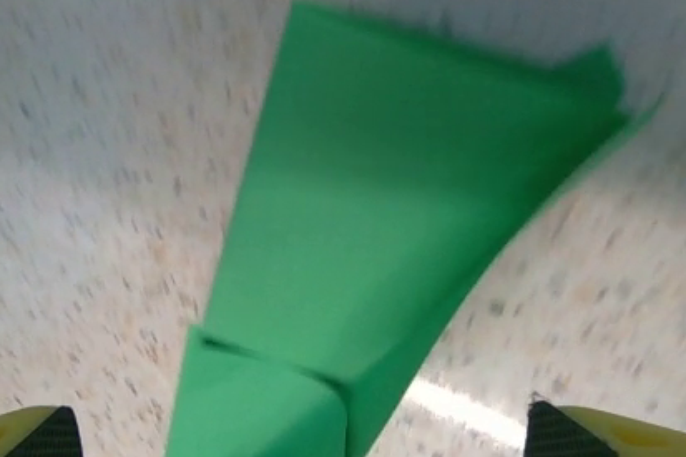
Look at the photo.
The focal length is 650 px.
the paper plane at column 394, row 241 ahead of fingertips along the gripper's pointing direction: 7.4 cm
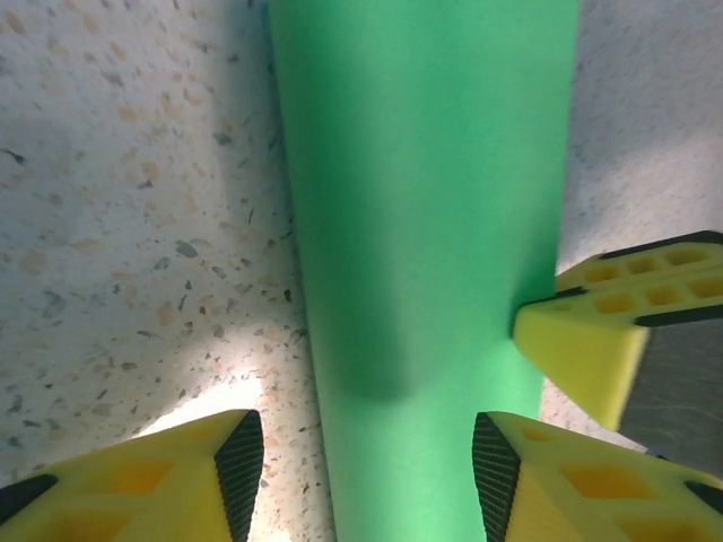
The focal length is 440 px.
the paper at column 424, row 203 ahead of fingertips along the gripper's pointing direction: 3.4 cm
